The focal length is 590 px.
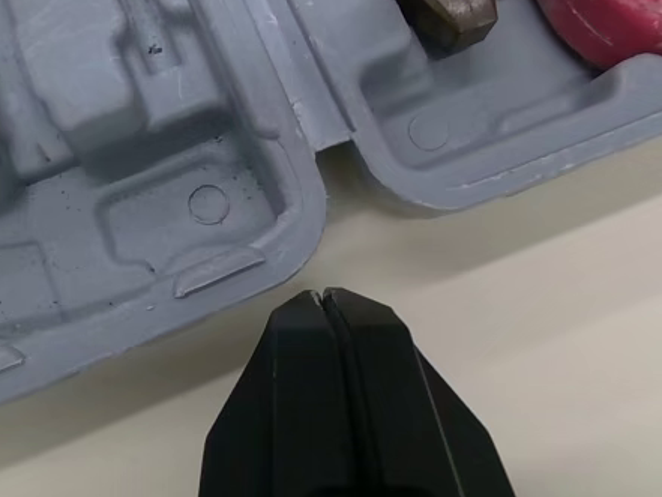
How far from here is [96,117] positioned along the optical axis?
0.101 meters

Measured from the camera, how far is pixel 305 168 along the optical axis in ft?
0.325

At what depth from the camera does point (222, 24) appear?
4.07 inches

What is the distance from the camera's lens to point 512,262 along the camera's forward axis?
0.409ft

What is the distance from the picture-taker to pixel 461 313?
0.121 metres

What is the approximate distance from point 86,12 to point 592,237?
110 mm

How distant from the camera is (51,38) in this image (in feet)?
0.335

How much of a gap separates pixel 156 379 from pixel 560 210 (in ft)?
0.297

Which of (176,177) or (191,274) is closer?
(191,274)

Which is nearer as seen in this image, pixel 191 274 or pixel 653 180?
pixel 191 274

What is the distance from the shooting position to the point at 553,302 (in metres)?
0.124

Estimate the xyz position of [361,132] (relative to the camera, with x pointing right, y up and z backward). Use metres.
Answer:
(0.005, 0.020, -0.102)

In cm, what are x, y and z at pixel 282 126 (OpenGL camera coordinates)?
(-0.8, 2.1, -10.0)

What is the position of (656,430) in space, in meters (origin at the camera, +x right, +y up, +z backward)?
(0.065, -0.036, -0.121)

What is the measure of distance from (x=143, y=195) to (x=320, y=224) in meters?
0.039

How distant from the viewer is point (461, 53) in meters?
0.126

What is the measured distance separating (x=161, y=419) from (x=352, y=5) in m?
0.087

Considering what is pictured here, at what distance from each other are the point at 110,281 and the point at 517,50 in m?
0.096

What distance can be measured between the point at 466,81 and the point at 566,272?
0.147ft

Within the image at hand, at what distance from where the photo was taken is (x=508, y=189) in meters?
0.103
